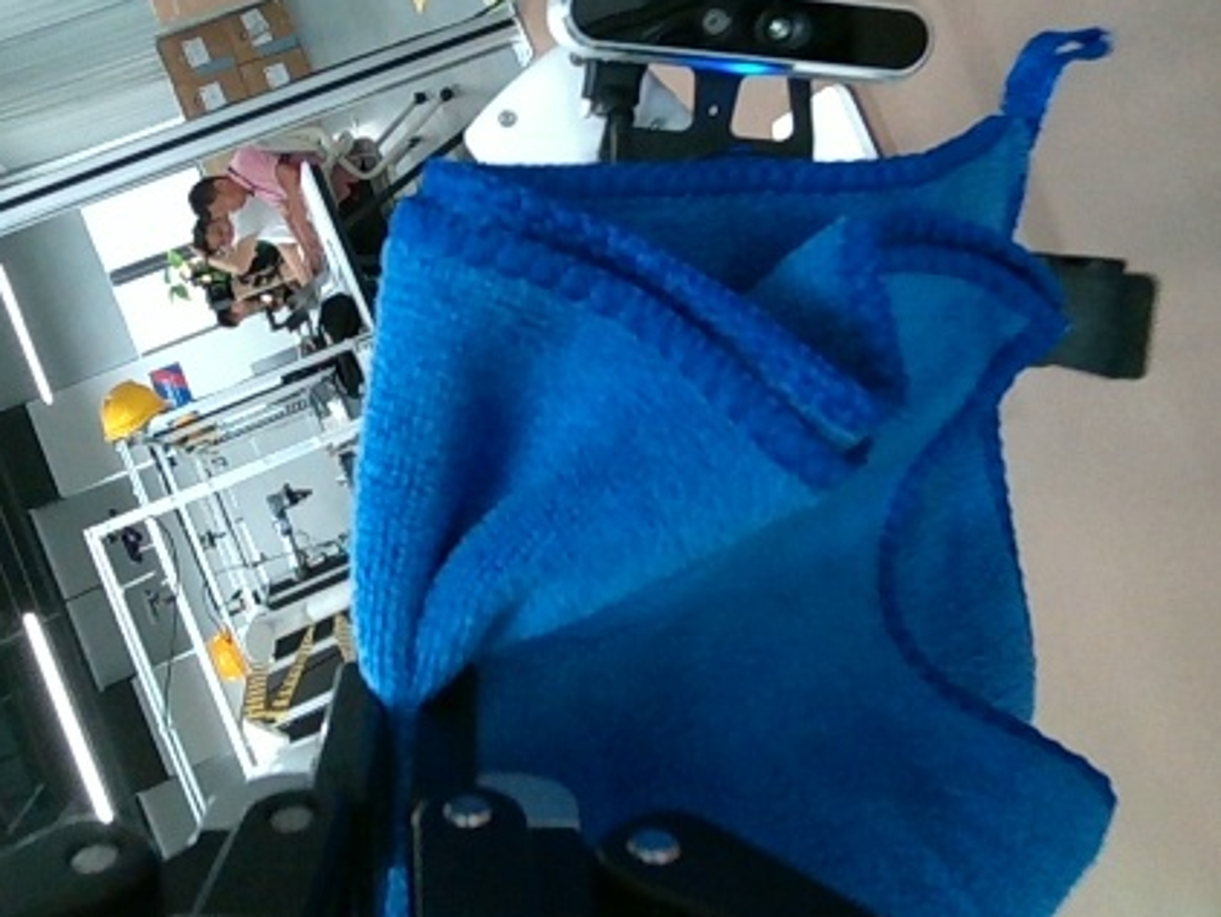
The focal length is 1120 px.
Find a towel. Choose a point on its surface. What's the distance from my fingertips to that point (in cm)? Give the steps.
Where the fingertips would meet: at (407, 724), depth ≈ 16.4 cm
Towel: at (684, 487), depth ≈ 14.4 cm
Forward = object depth − fingertip depth = 14.4 − 16.4 = -2.0 cm
Right of the fingertips ≈ 3.7 cm
Down from the fingertips ≈ -3.8 cm
Total distance = √(forward² + right² + down²) = √((-2.0)² + 3.7² + (-3.8)²) = 5.7 cm
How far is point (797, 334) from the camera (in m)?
0.146
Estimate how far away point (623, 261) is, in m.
0.142
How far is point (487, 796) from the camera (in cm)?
11.9
